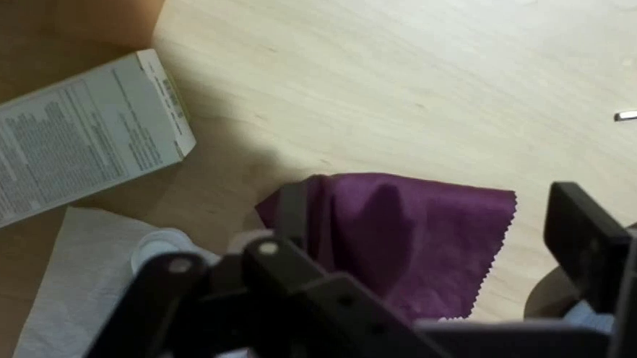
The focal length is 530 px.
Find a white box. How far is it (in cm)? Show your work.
Position in the image: (52, 149)
Edge pixels: (16, 97), (58, 206)
Size in the image = √((58 − 16)² + (206 − 97)²) = 117 px
Physical size ≈ 5.1 cm
Depth = focal length × physical size / size in the image = 530 × 5.1 / 117 = 23.1 cm
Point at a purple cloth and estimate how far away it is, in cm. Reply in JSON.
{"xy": [438, 238], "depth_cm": 27.7}
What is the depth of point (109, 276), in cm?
28.2
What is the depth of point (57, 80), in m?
0.260
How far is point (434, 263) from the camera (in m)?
0.279
